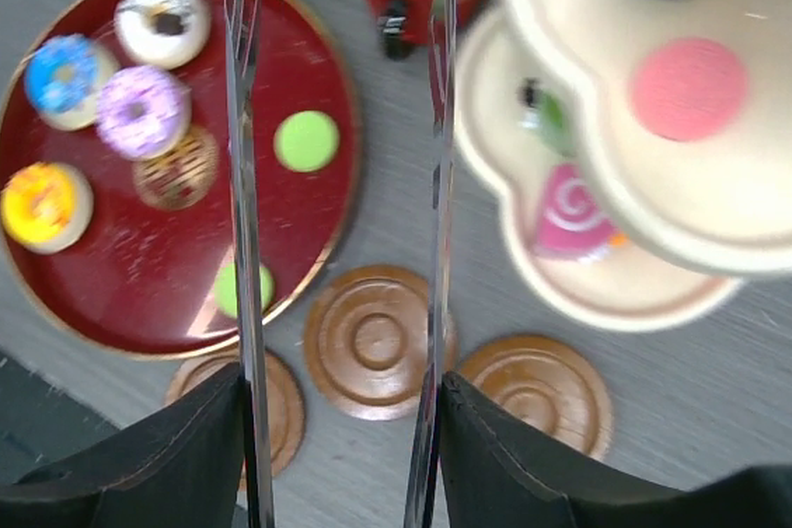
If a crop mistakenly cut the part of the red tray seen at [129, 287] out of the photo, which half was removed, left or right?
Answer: left
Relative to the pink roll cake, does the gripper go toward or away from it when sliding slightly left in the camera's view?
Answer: toward
